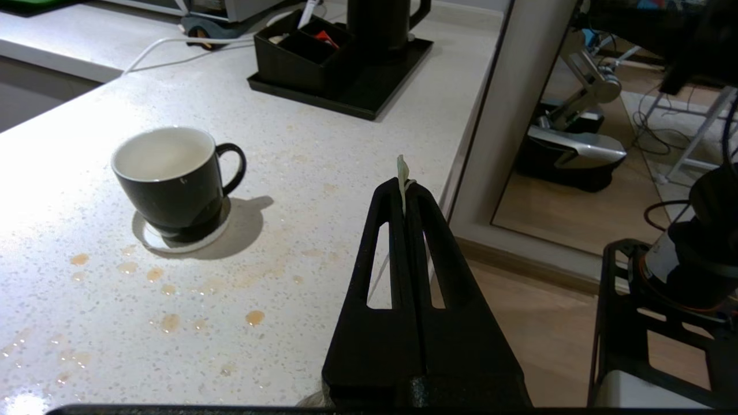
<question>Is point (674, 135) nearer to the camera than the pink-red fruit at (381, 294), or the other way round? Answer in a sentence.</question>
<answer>I can't answer that: there isn't a pink-red fruit in the photo.</answer>
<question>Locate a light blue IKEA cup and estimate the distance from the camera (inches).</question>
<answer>I can't answer that: there isn't a light blue IKEA cup in the photo.</answer>
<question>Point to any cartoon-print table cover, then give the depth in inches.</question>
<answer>I can't spot any cartoon-print table cover.</answer>
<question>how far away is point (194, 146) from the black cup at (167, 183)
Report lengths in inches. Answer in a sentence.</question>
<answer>The distance is about 2.6 inches.</answer>
